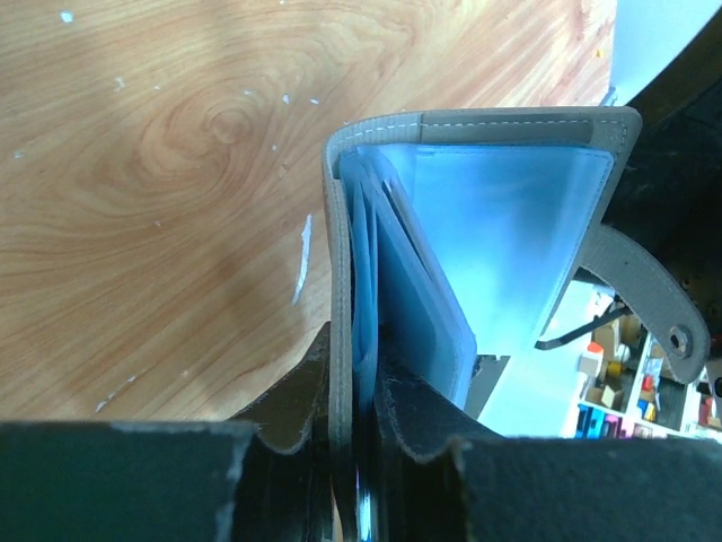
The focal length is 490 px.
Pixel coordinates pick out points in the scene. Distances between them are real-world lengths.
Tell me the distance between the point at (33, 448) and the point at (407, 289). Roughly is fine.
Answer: about 82mm
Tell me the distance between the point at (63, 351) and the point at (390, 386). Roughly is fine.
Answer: about 80mm
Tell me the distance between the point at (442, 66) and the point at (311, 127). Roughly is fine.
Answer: about 103mm
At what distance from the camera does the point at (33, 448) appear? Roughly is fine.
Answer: about 32mm
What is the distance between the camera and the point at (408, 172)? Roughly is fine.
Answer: about 130mm
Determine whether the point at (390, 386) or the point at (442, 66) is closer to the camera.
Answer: the point at (390, 386)
